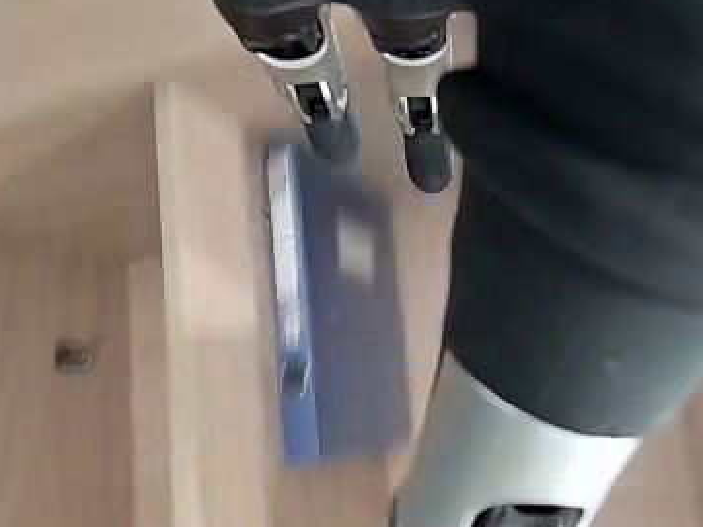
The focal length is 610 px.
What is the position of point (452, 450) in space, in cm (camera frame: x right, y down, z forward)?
(1.3, 2.5, 7.8)

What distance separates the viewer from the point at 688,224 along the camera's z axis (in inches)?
2.23

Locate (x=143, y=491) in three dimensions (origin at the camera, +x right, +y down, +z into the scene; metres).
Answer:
(-0.245, 0.276, 0.771)

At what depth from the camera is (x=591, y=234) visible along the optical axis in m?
0.058

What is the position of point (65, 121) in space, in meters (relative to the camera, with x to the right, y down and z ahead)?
(-0.230, -0.114, 0.583)

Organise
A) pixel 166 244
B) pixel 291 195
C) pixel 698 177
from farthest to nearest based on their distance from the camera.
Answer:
pixel 291 195, pixel 166 244, pixel 698 177

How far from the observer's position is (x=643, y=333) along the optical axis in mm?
63

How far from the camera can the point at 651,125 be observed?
0.053 meters

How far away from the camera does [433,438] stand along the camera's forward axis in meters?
0.082

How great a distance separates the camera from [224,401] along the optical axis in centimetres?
46.2

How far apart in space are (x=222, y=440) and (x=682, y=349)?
0.424 metres

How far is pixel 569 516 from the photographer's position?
0.077 meters

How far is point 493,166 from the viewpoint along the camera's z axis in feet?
0.207

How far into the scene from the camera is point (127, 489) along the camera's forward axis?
779 millimetres

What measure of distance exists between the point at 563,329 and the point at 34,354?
0.750 m

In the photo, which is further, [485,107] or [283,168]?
[283,168]

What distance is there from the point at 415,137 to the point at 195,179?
0.333 meters

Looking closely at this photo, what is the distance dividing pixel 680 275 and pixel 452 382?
32mm

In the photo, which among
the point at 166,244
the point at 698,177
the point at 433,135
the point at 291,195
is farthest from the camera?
the point at 291,195

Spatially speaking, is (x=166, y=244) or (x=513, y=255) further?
(x=166, y=244)

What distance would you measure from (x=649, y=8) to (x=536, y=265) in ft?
0.086

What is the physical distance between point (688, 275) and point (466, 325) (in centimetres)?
2.7

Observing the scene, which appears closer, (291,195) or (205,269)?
(205,269)
